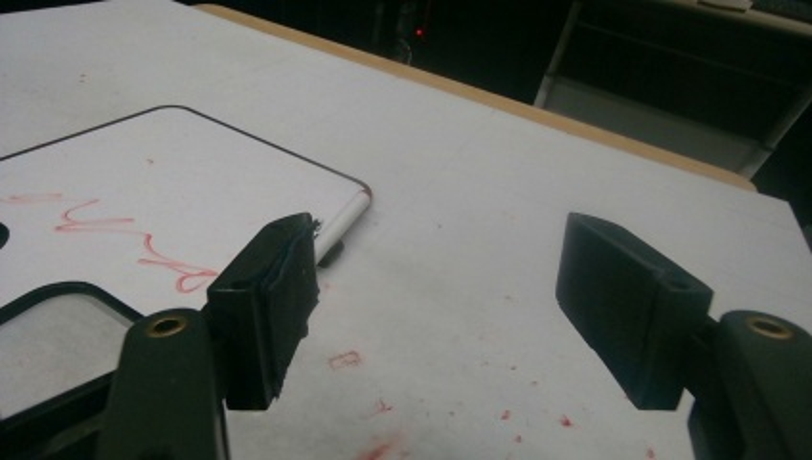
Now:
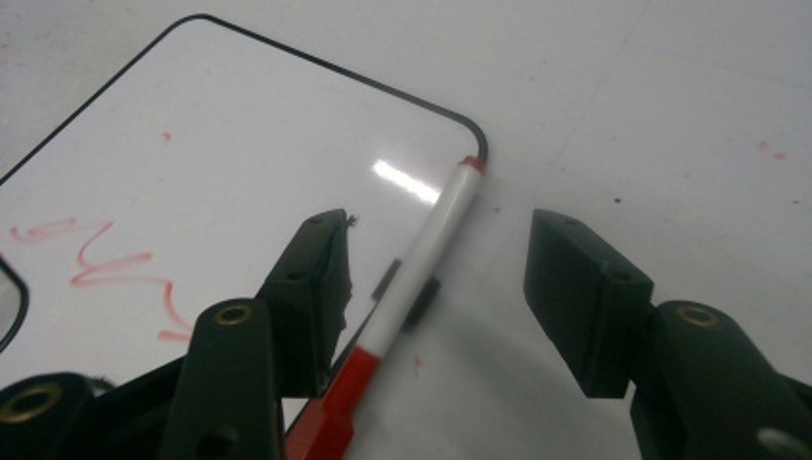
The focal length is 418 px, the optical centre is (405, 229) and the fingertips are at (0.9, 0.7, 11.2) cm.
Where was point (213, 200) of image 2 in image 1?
[189, 197]
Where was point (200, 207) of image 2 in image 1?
[177, 199]
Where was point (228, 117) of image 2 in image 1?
[201, 159]
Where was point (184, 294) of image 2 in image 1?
[162, 241]
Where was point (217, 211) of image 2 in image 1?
[191, 203]
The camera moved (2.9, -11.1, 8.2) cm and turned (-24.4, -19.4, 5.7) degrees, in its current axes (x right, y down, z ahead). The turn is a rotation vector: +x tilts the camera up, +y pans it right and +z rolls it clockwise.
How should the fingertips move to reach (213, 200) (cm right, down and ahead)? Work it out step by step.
In image 1: (189, 197)
Lens distortion: small
With the camera's turn undone = (189, 197) rotated by (24.4, 19.4, -5.7) degrees = (323, 30)
Parallax in y = 30 - 200 = -170 px
Pixels from centre = 30 - 229 = -199 px
Depth = (focal length · move down - pixels from centre · move ahead) / parallax = (418 · (-11.1) - (-199) · 8.2) / (-170) = (-4639.8 - (-1631.8)) / (-170) = -3008 / (-170) = 17.7 cm
Right of the camera = (x - centre x) · depth / focal length = (213 - 405) · 17.7 / 418 = -8.1 cm
Down from the camera = (y - centre y) · depth / focal length = (200 - 229) · 17.7 / 418 = -1.2 cm
Offset = (right, down, depth) - fingertips = (-8.1, -1.2, 17.7) - (0.9, 0.7, 11.2) = (-9.0, -1.9, 6.5) cm
If I closed now, would that point be between the fingertips? no
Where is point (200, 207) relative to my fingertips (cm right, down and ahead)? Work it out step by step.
In image 1: (177, 199)
Lens distortion: small
With the camera's turn undone = (177, 199) rotated by (24.4, 19.4, -5.7) degrees = (313, 34)
Parallax in y = 34 - 207 = -173 px
Pixels from centre = 34 - 229 = -195 px
Depth = (focal length · move down - pixels from centre · move ahead) / parallax = (418 · (-11.1) - (-195) · 8.2) / (-173) = (-4639.8 - (-1599)) / (-173) = -3040.8 / (-173) = 17.6 cm
Right of the camera = (x - centre x) · depth / focal length = (200 - 405) · 17.6 / 418 = -8.6 cm
Down from the camera = (y - centre y) · depth / focal length = (207 - 229) · 17.6 / 418 = -0.9 cm
Offset = (right, down, depth) - fingertips = (-8.6, -0.9, 17.6) - (0.9, 0.7, 11.2) = (-9.5, -1.6, 6.4) cm
If I closed now, would that point be between the fingertips? no
